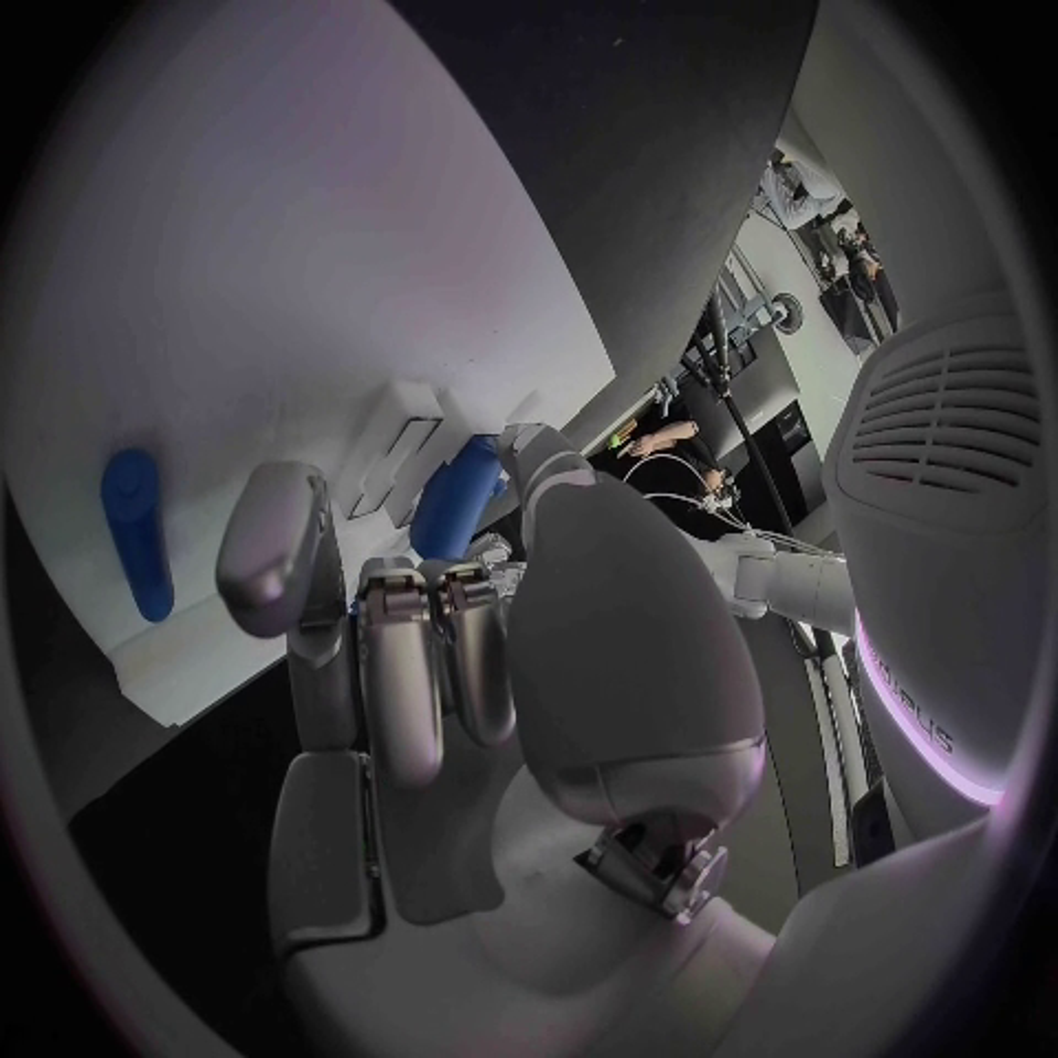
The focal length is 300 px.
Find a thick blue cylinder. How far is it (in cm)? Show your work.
Pixel: (452, 501)
Edge pixels: (427, 483), (483, 509)
Apparent span = √((483 - 427)² + (509 - 483)²) = 62 px
True span ≈ 2.9 cm
Depth = focal length · true span / apparent span = 300 · 2.9 / 62 = 14.0 cm
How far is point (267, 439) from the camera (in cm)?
6.7
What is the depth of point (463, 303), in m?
0.084
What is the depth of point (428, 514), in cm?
13.6
